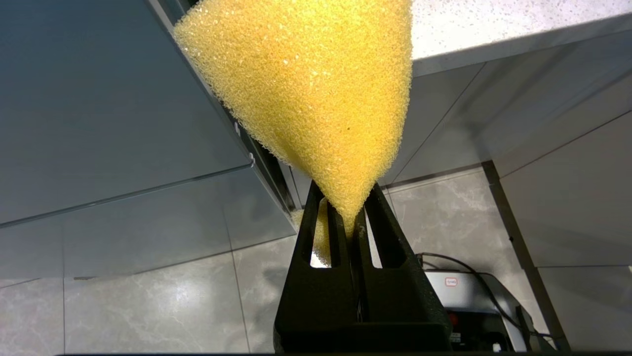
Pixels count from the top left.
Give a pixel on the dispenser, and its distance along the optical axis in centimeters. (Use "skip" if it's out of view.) skip
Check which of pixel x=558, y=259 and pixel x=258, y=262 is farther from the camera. pixel x=258, y=262
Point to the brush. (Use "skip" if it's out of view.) skip
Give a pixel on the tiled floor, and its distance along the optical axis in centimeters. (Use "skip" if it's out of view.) x=147, y=302, 106.2 cm
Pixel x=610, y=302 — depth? around 77.1 cm
